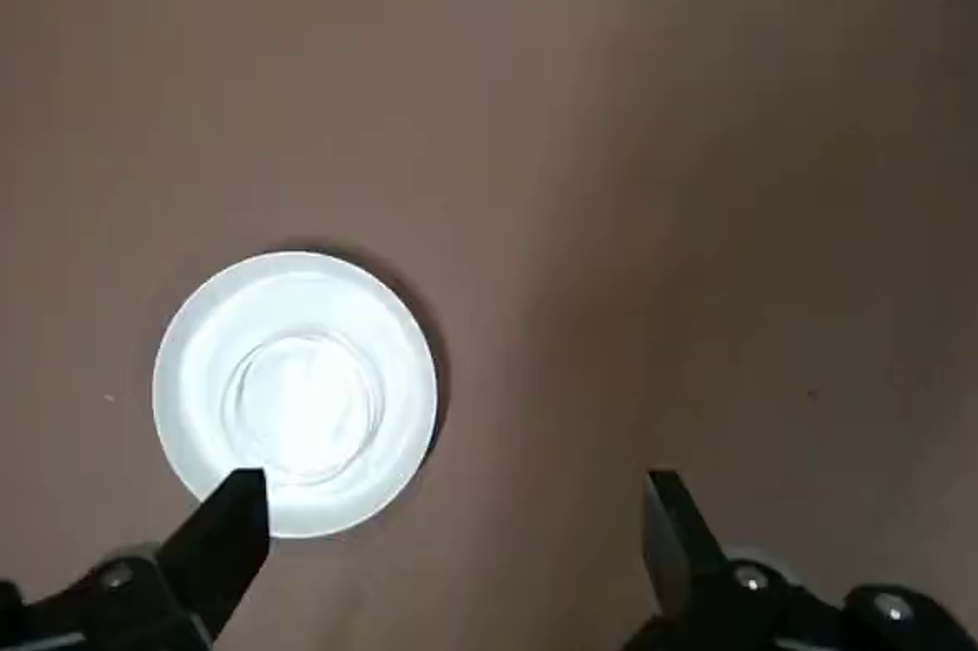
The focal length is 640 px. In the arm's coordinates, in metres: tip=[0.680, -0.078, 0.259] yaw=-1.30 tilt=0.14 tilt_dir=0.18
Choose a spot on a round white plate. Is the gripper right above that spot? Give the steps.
Round white plate: at (294, 370)
Spot straight below the gripper: (482, 354)
Error right in the image ≈ -0.121 m
Error up in the image ≈ -0.010 m
Image right, in the arm's axes = (cos(yaw), sin(yaw)) = (cos(-1.30), sin(-1.30)) = (0.267, -0.964)
Image up, in the arm's axes = (-sin(yaw), cos(yaw)) = (0.964, 0.267)
Move = error right * image right + error up * image up = -0.121 * (0.267, -0.964) + (-0.010) * (0.964, 0.267) = (-0.042, 0.114) m
Goal = tip + move = (0.680, -0.078) + (-0.042, 0.114) = (0.638, 0.036) m
Length of the move = sqrt((-0.042)^2 + 0.114^2) = 0.121 m
Lined up (within 0.02 m)? 0.121 >= 0.02, so no
